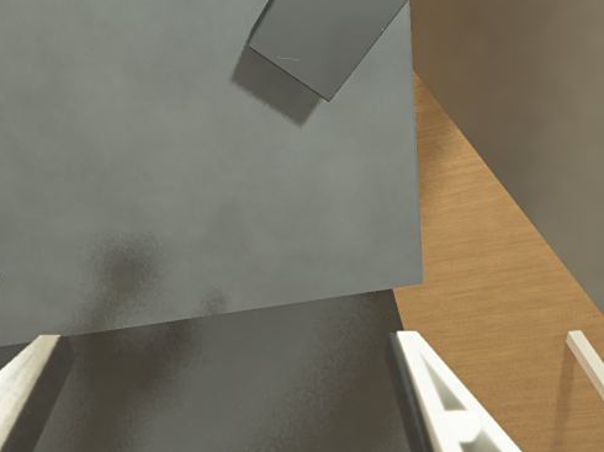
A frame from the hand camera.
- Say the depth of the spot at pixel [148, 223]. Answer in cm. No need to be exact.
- approx. 32 centimetres
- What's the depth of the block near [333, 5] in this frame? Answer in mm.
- approx. 199 millimetres
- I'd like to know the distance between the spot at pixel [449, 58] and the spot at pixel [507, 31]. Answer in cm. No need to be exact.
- approx. 18 centimetres
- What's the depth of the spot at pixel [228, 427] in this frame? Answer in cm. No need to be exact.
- approx. 64 centimetres
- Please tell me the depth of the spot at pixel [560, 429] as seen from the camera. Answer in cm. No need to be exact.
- approx. 185 centimetres
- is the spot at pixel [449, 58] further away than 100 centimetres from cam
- no
